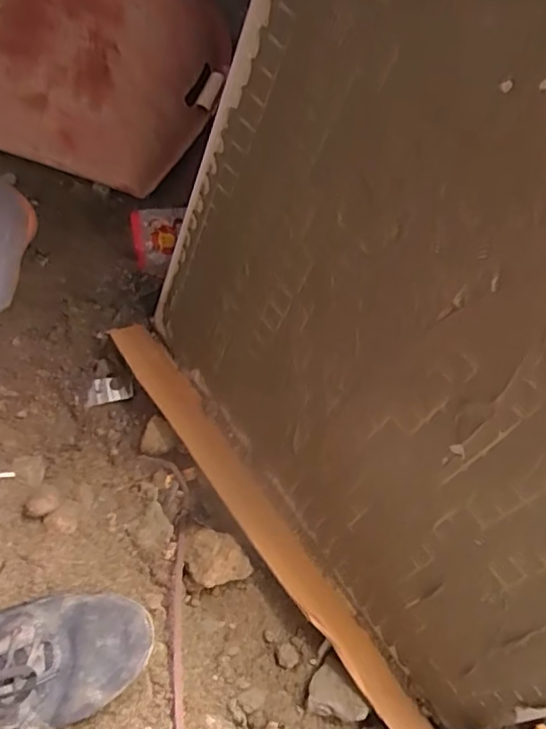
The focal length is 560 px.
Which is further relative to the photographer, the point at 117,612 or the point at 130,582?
the point at 130,582

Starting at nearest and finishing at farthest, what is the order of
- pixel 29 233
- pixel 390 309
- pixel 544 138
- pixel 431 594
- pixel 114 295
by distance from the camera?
pixel 544 138, pixel 390 309, pixel 431 594, pixel 29 233, pixel 114 295

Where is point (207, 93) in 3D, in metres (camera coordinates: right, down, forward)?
(-0.100, -0.417, 0.878)

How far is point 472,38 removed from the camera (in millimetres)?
362

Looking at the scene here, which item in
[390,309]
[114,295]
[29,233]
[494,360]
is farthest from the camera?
[114,295]

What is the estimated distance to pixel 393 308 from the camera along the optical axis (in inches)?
18.34

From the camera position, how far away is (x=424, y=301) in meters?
0.44

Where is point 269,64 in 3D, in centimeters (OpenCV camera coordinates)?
(-0.3, -24.9, 47.6)

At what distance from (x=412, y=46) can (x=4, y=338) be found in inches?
24.24

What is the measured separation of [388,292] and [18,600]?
0.45 meters

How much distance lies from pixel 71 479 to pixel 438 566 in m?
0.42

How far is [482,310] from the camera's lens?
0.40m

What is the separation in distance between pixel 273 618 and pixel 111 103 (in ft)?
2.45

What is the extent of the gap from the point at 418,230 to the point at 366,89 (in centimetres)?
11.2

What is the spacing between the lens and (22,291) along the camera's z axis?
786 mm

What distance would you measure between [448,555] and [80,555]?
367 mm

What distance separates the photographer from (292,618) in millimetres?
602

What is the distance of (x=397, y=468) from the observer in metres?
0.51

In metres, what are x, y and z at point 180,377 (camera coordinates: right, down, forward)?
(-0.119, 0.018, 0.715)

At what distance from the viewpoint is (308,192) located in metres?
0.49

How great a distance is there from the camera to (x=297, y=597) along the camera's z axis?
0.59 meters

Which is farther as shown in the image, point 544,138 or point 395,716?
point 395,716

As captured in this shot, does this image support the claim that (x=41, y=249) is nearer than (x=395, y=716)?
No
